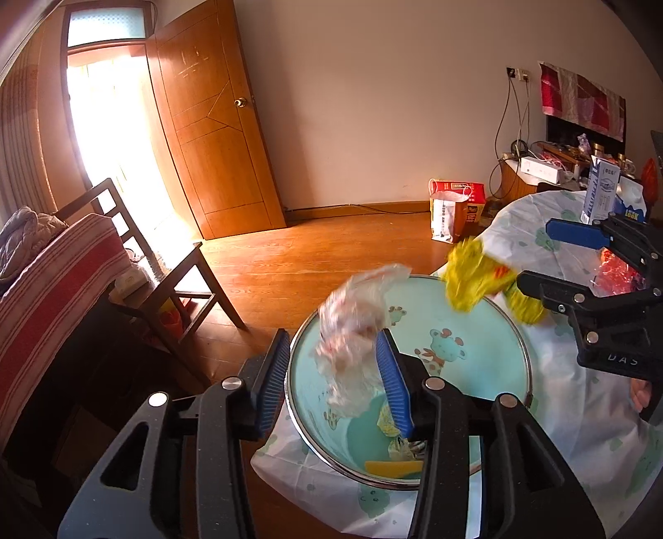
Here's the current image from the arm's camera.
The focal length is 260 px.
[request] Answer this for the image: the spot at pixel (x=443, y=94) closer to the camera than the spot at pixel (x=337, y=222)? (Y/N)
[reply] Y
[request] the spot at pixel (x=257, y=317) further from lens than the spot at pixel (x=421, y=195)
(Y/N)
[reply] N
[request] Is the spot at pixel (x=163, y=173) nearer the camera than the spot at pixel (x=292, y=71), or is it the reverse?
[reply] The spot at pixel (x=292, y=71)
[request] how far away is the spot at pixel (x=290, y=245) from the camera in this shot
[reply] 1.70m
